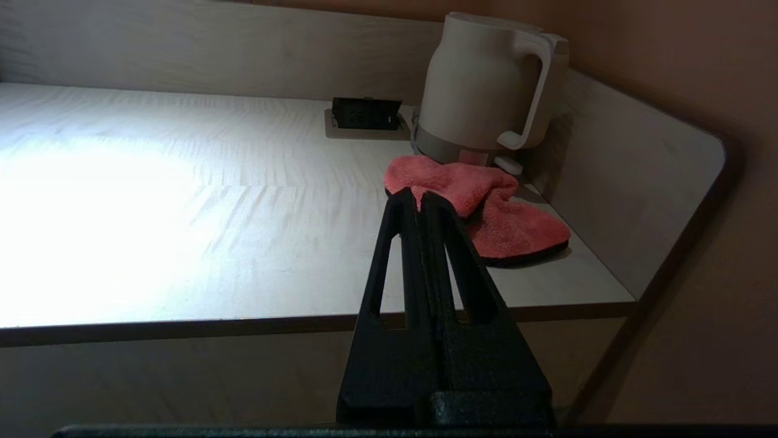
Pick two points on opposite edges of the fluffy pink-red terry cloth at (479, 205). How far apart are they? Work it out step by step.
Real size ≈ 19.1 cm
Endpoints: (411, 156), (547, 255)
Apparent size = √((547 − 411)² + (255 − 156)²) = 168 px
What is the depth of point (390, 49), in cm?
69.9
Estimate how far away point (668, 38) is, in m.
0.35
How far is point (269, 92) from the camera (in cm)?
70.8
